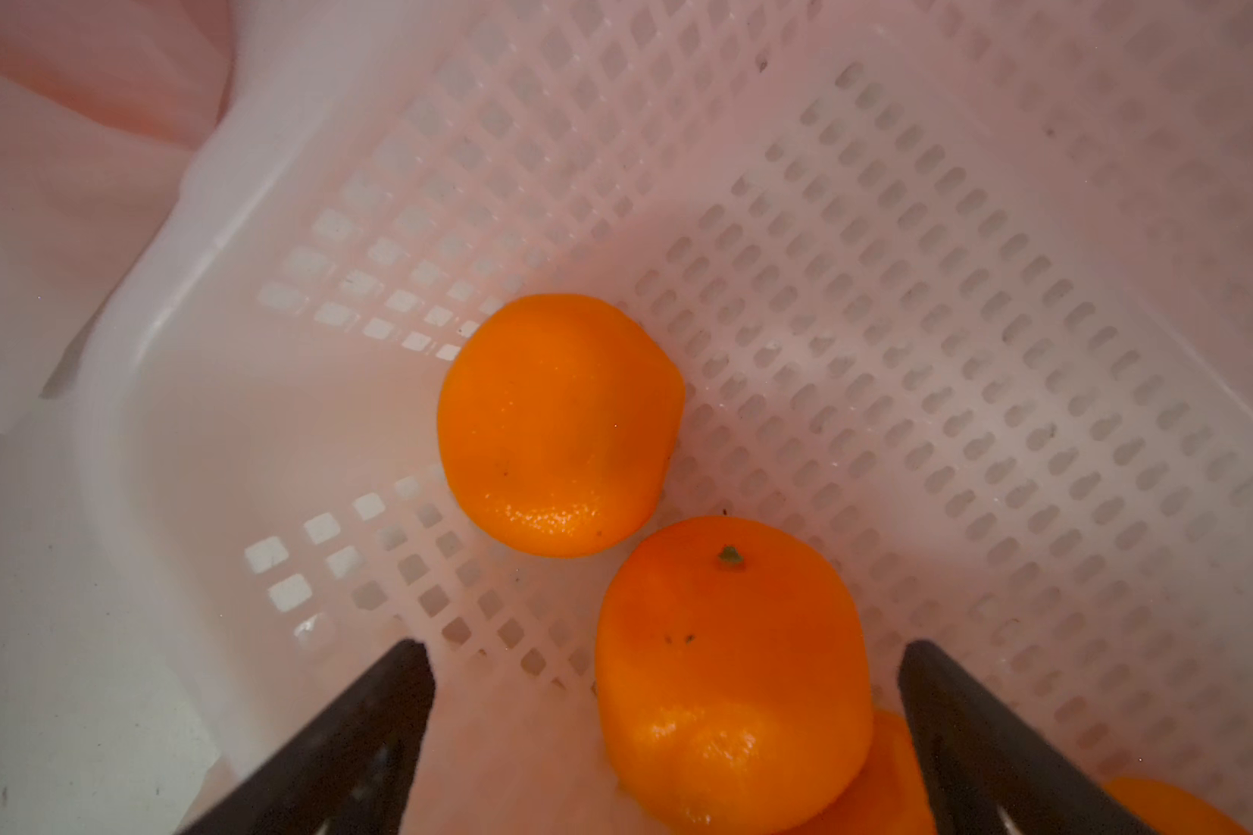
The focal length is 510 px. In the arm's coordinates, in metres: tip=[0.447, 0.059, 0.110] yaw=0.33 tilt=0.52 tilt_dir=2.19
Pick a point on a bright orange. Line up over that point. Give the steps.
Bright orange: at (730, 674)
Where the gripper would land: (684, 609)
Error right in the image ≈ 0.011 m
Error up in the image ≈ -0.011 m
Image right, in the arm's axes = (cos(yaw), sin(yaw)) = (cos(0.33), sin(0.33)) = (0.946, 0.324)
Image up, in the arm's axes = (-sin(yaw), cos(yaw)) = (-0.324, 0.946)
Move = error right · image right + error up · image up = 0.011 · (0.946, 0.324) + (-0.011) · (-0.324, 0.946) = (0.014, -0.007) m
Target = tip + move = (0.447, 0.059) + (0.014, -0.007) = (0.461, 0.052) m
Distance to move = √(0.014² + (-0.007)²) = 0.016 m
Lined up before moving (within 0.02 m)? 0.016 < 0.02, so yes
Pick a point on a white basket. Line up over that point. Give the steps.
White basket: at (983, 319)
Where the gripper would land: (684, 609)
Error right in the image ≈ 0.093 m
Error up in the image ≈ 0.073 m
Image right, in the arm's axes = (cos(yaw), sin(yaw)) = (cos(0.33), sin(0.33)) = (0.946, 0.324)
Image up, in the arm's axes = (-sin(yaw), cos(yaw)) = (-0.324, 0.946)
Move = error right · image right + error up · image up = 0.093 · (0.946, 0.324) + 0.073 · (-0.324, 0.946) = (0.064, 0.099) m
Target = tip + move = (0.447, 0.059) + (0.064, 0.099) = (0.511, 0.158) m
Distance to move = √(0.064² + 0.099²) = 0.118 m
Lined up before moving (within 0.02 m)? 0.118 ≥ 0.02, so no
